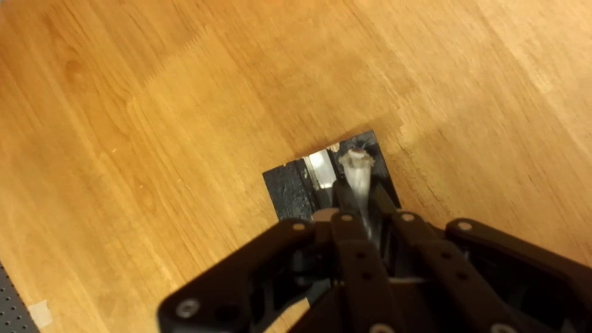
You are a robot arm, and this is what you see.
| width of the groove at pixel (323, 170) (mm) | 15 |
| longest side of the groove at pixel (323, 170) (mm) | 21 |
